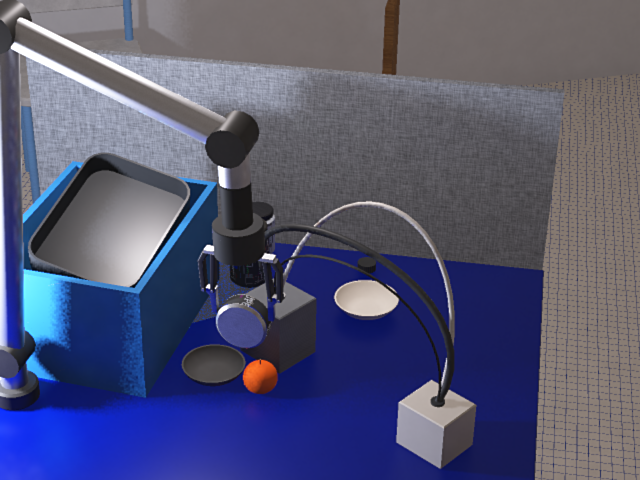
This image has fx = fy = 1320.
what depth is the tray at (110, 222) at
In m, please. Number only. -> 2.44
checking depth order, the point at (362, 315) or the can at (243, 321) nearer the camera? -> can at (243, 321)
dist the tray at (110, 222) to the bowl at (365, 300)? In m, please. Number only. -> 0.52
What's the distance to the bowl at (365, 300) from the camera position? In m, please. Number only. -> 2.59
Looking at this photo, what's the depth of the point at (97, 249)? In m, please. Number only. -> 2.40
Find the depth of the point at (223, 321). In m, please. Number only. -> 2.09
